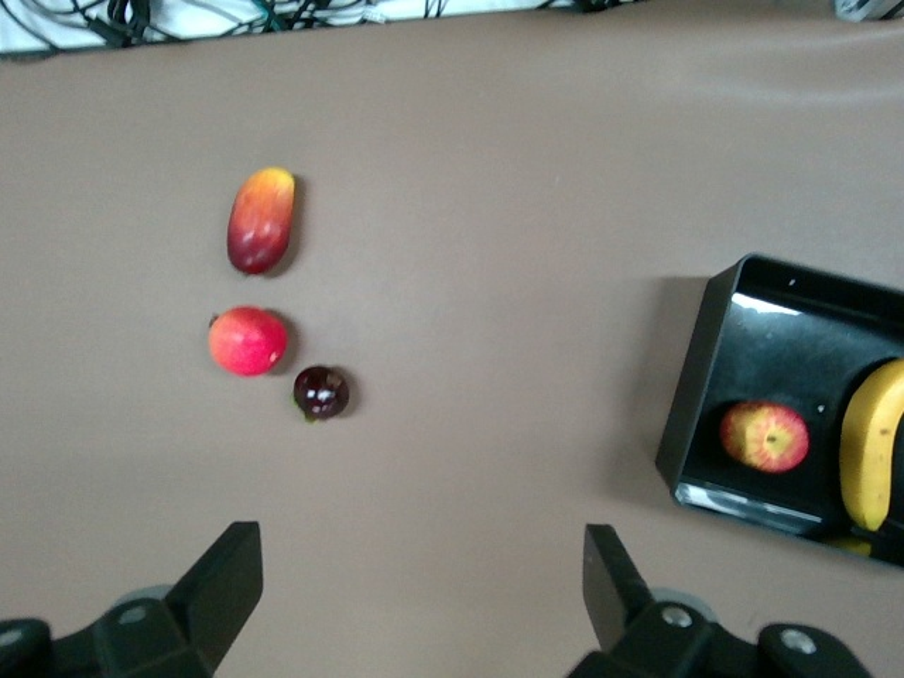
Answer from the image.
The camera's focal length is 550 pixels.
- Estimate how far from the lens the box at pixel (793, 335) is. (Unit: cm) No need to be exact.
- 58 centimetres.
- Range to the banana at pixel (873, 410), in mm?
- 538 millimetres.
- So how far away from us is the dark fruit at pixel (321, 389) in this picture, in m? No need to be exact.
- 0.58 metres.
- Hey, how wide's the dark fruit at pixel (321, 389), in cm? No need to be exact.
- 6 centimetres.
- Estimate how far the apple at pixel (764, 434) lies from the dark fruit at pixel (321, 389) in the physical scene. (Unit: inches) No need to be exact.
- 18 inches.
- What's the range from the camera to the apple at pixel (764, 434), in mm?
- 526 millimetres.
